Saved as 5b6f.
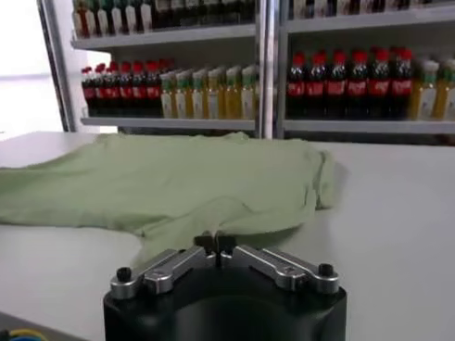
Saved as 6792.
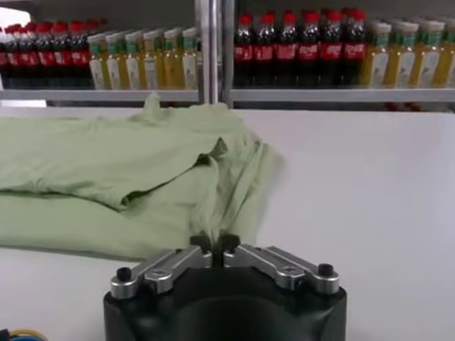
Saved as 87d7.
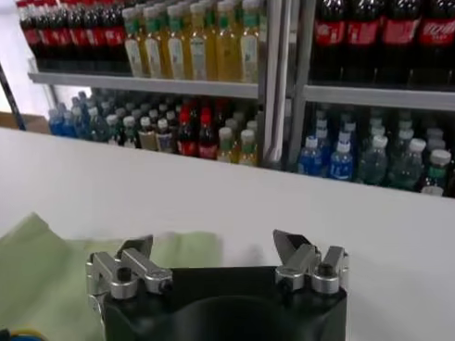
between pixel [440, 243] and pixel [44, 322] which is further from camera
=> pixel [440, 243]
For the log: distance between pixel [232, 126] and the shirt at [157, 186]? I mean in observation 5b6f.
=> 80.4cm
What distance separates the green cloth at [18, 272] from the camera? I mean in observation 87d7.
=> 21.4cm
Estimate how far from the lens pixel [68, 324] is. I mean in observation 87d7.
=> 19.7cm
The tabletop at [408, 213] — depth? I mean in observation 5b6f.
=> 42.8cm
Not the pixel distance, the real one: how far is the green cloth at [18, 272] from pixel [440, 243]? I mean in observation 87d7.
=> 31.8cm
